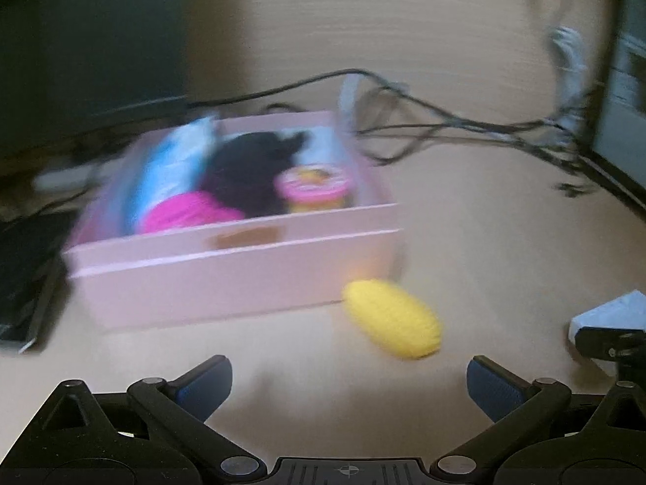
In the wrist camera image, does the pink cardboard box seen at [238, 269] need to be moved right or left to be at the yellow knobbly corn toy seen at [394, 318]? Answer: Right
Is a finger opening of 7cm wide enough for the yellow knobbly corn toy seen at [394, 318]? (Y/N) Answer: Y
